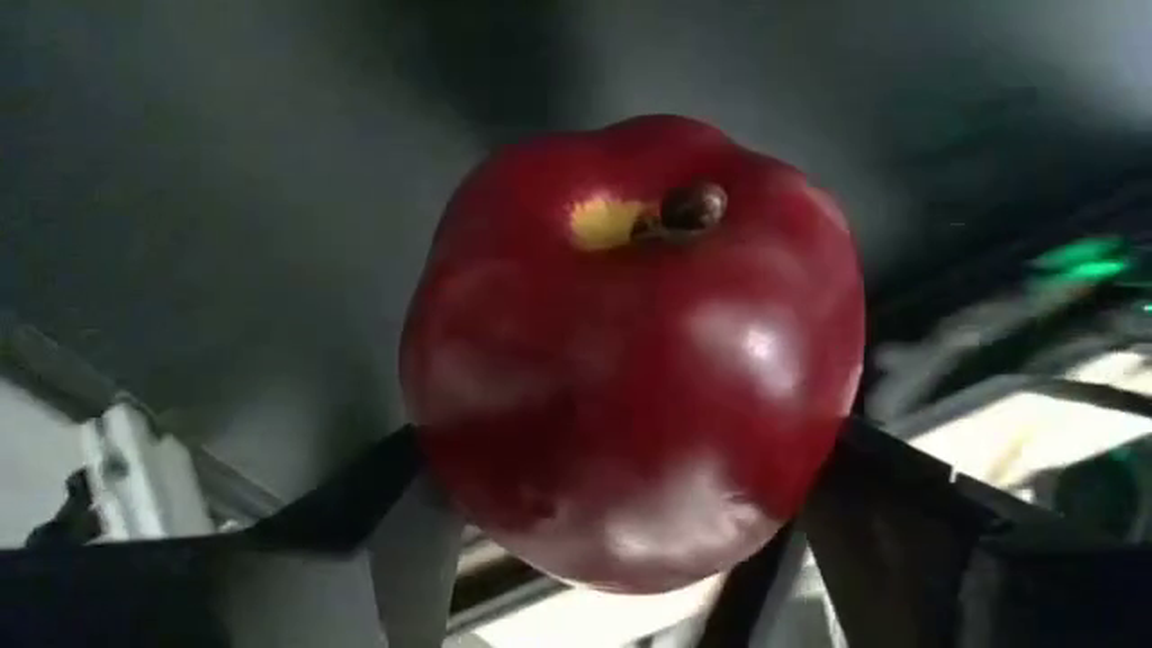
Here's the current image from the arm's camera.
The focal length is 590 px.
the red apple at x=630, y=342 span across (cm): 6.1
